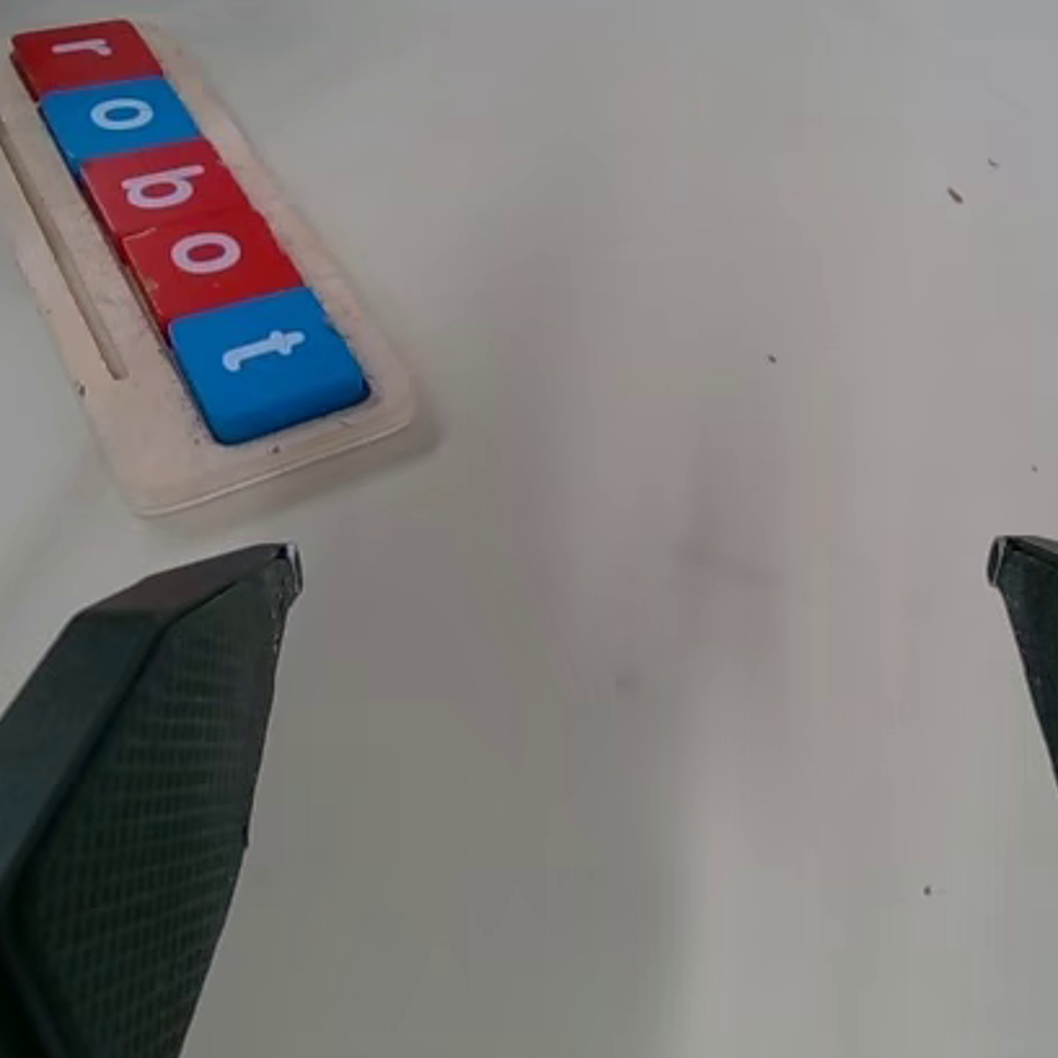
**Question:** Which way must the blue block at (x=267, y=366) move to reach the red block at (x=102, y=53), left or right?
**Answer:** Left.

**Question:** Is the measured width of the blue block at (x=267, y=366) below 14 mm?
**Answer:** No.

**Question:** Does the blue block at (x=267, y=366) need to move down or up in the image so that it reaches the red block at (x=102, y=53)?
**Answer:** Up.

